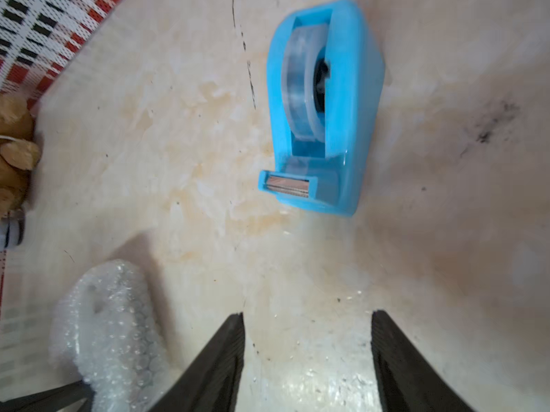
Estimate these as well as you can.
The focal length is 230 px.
How far the fingers are from the blue tape dispenser at pixel (324, 111)? (Unit: inches) Roughly is fine. Reply in plain English.
The fingertips are 4 inches from the blue tape dispenser at pixel (324, 111).
